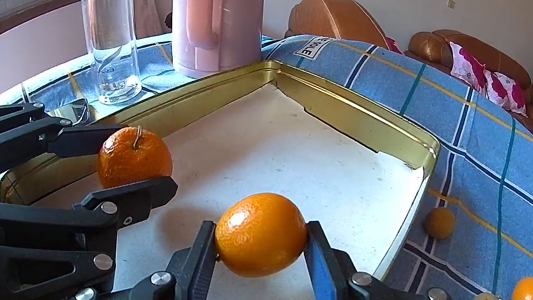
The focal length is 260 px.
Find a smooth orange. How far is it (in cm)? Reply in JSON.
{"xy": [261, 235], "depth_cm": 9.8}
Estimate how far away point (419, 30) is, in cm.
200.0
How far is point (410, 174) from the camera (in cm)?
20.9
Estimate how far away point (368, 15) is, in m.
1.10
